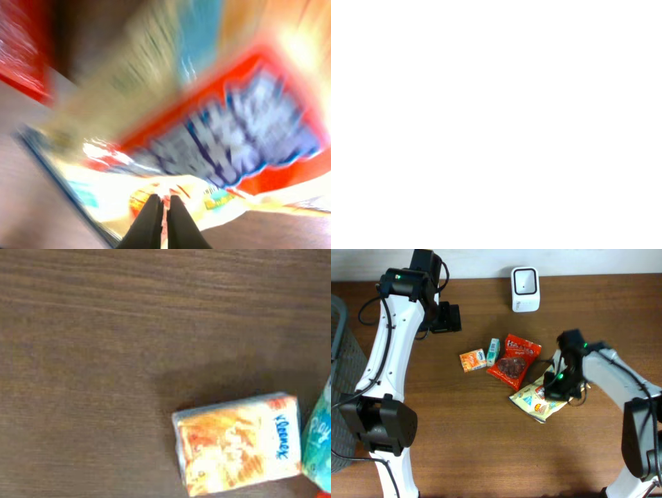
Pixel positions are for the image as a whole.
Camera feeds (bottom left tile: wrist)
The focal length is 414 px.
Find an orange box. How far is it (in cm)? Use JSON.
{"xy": [239, 444], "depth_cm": 25.8}
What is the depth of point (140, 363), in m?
0.274
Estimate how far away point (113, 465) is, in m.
0.287
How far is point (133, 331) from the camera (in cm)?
27.0
